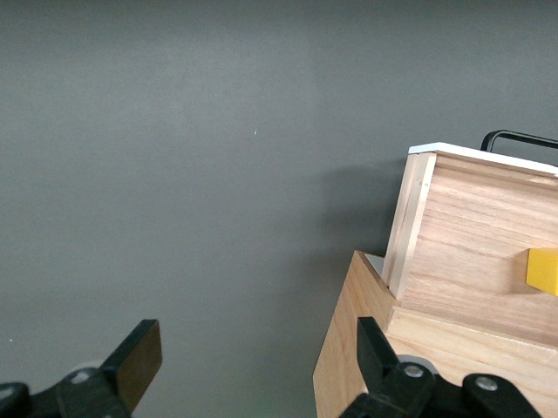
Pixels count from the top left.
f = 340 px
[INFO] the yellow block offset from the jaw tips along pointing direction (cm): 25.9
[INFO] the yellow block left/right of gripper: right
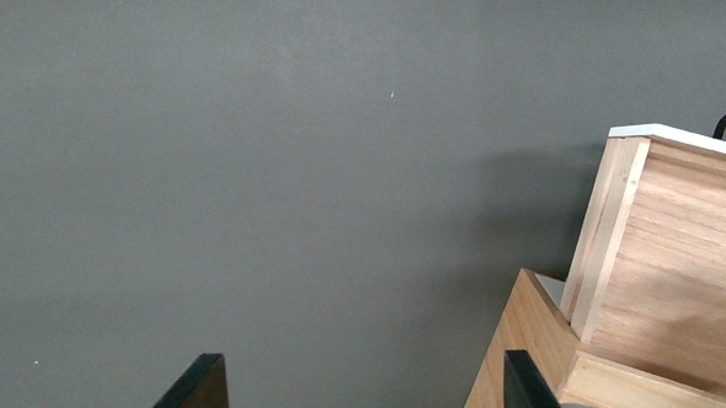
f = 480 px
[INFO] the handle offset from the jaw tips along pointing direction (cm): 24.3
[INFO] the handle left/right of gripper: right
